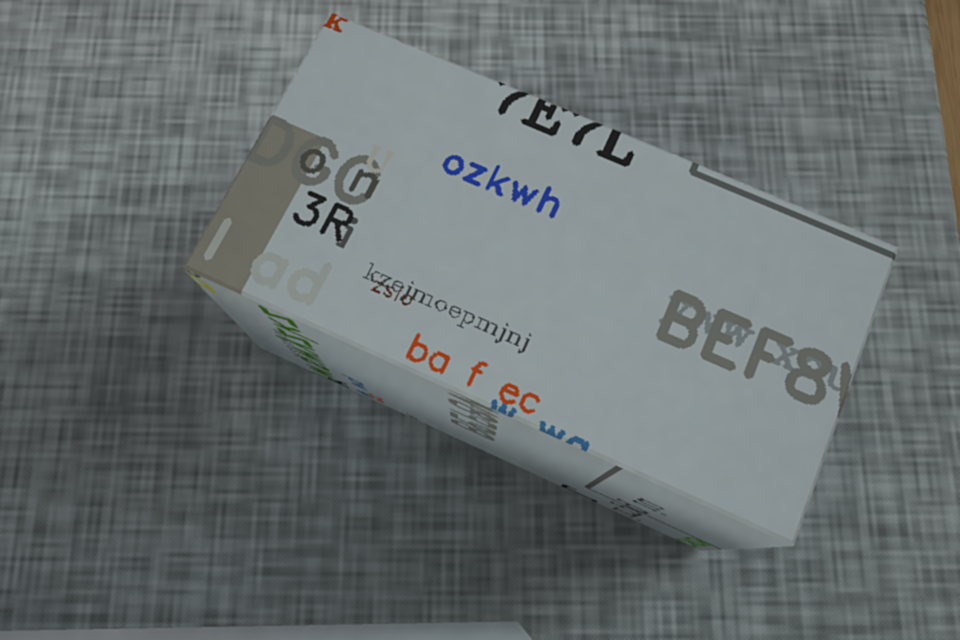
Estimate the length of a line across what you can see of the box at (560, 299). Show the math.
True size ≈ 13.7 cm
Edge pixels: (241, 167), (839, 415)
Apparent size = √((839 - 241)² + (415 - 167)²) = 647 px
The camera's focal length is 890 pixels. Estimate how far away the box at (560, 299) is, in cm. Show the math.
Depth = focal length · true size / apparent size = 890 · 13.7 / 647 = 18.8 cm
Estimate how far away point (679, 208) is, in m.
0.19
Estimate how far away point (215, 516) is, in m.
0.25
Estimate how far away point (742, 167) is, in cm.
27.8
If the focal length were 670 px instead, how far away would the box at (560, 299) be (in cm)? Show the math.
Depth = focal length · true size / apparent size = 670 · 13.7 / 647 = 14.2 cm
